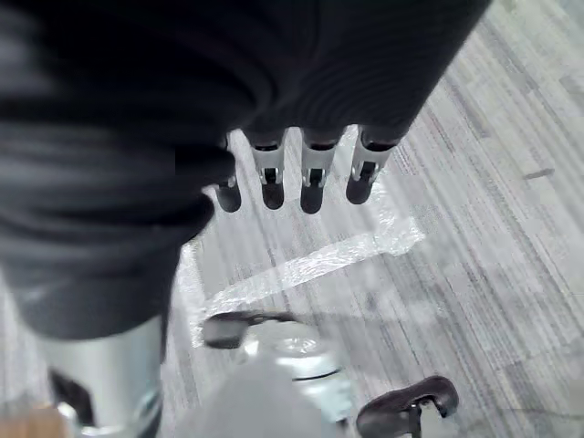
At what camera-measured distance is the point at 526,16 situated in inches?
23.34

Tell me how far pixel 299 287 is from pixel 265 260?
3.81 inches

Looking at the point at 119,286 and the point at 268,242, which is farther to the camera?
the point at 268,242

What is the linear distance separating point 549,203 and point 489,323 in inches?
9.84

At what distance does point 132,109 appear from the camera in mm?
47

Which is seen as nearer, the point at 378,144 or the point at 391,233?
the point at 378,144

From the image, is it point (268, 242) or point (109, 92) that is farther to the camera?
point (268, 242)

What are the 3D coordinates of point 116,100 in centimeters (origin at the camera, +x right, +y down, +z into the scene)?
(-2.5, -2.1, 4.5)

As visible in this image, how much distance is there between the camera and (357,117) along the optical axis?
8.0 cm

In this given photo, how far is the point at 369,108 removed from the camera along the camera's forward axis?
7.6cm

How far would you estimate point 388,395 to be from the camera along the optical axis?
16.99 inches

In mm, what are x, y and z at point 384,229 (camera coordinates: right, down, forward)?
(220, -10, 598)

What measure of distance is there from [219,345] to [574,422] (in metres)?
0.62

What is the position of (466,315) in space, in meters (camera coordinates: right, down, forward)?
(0.352, 0.151, 0.543)

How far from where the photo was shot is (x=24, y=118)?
0.04 m

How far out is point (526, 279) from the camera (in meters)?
0.53

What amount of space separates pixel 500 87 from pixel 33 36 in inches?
30.71

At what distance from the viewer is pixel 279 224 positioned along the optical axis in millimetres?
652

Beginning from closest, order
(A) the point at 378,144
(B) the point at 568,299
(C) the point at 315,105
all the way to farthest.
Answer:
(C) the point at 315,105, (A) the point at 378,144, (B) the point at 568,299

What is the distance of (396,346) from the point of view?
0.57m

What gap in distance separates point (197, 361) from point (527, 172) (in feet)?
2.47

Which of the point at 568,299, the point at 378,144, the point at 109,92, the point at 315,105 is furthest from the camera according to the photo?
the point at 568,299

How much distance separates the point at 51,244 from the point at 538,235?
70.6 centimetres
